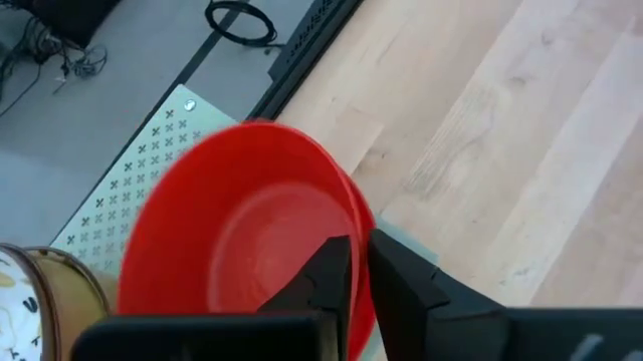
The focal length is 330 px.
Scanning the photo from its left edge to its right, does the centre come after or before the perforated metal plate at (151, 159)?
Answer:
After
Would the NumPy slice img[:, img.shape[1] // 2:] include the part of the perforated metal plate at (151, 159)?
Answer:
No
